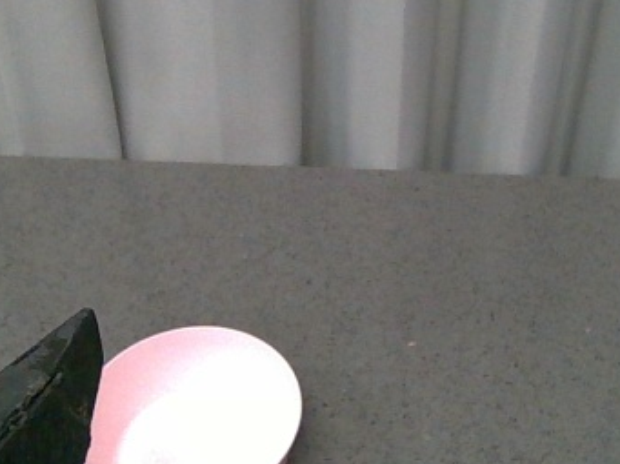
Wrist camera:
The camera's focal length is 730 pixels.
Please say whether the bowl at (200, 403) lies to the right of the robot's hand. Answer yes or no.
no
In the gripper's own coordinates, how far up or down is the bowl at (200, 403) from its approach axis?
28 cm down.
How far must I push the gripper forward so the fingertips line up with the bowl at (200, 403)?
Approx. 24 cm.
